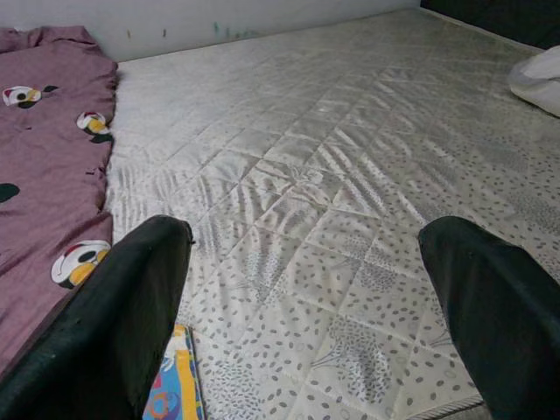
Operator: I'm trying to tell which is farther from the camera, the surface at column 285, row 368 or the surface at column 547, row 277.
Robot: surface at column 285, row 368
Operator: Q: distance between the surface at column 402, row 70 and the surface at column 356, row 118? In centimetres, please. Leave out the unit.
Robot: 30.9
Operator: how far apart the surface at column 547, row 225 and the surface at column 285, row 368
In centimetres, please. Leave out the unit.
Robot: 45.6
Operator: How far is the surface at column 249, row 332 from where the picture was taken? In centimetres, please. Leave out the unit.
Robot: 46.1
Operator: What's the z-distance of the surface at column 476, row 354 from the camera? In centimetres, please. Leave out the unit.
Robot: 8.1
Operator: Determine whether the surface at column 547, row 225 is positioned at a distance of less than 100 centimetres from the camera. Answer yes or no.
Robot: yes
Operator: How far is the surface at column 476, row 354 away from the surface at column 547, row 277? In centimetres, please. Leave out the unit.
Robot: 2.5
